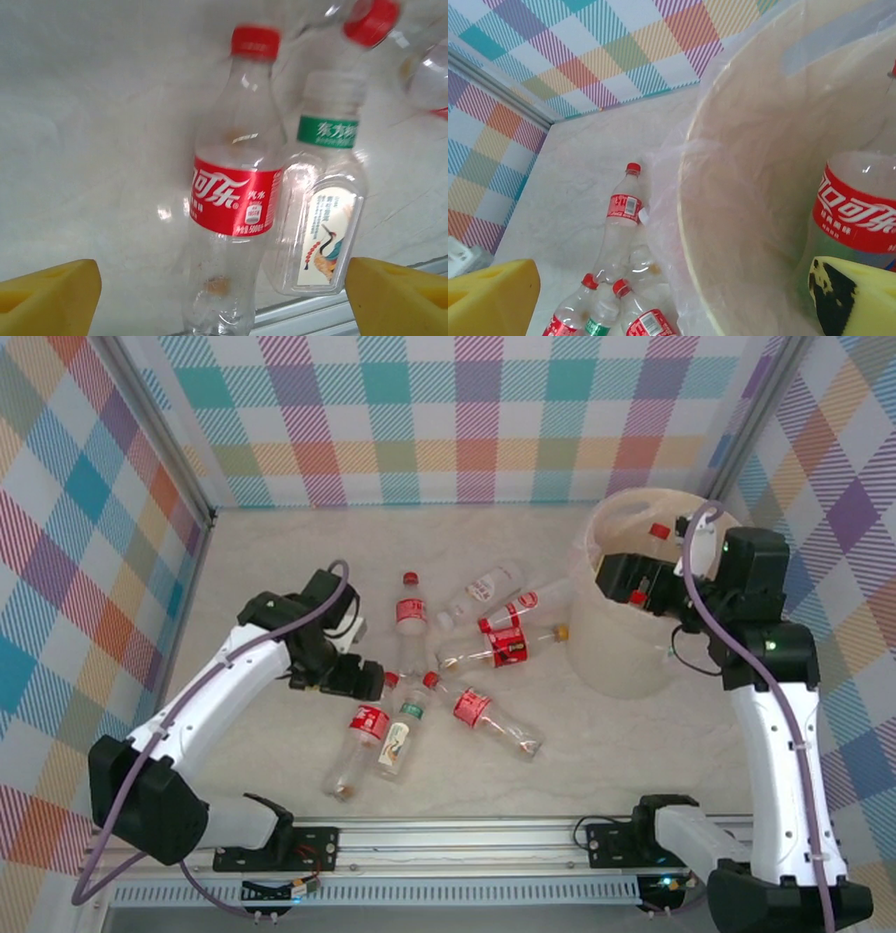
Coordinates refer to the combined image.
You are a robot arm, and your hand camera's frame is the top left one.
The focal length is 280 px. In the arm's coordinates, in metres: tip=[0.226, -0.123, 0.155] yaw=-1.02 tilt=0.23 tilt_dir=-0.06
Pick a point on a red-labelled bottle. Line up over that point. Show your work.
Red-labelled bottle: at (231, 203)
Going straight down, the gripper lands at: (202, 189)
Error right in the image ≈ 0.016 m
Error up in the image ≈ -0.006 m
Image right, in the arm's axes = (cos(yaw), sin(yaw)) = (cos(-1.02), sin(-1.02)) = (0.523, -0.852)
Image up, in the arm's axes = (-sin(yaw), cos(yaw)) = (0.852, 0.523)
Move = error right × image right + error up × image up = 0.016 × (0.523, -0.852) + (-0.006) × (0.852, 0.523) = (0.003, -0.017) m
New position = tip + move = (0.226, -0.123) + (0.003, -0.017) = (0.229, -0.140) m
Length of the move = √(0.003² + (-0.017)²) = 0.017 m
Lined up before the move (within 0.02 m)? 0.017 < 0.02, so yes
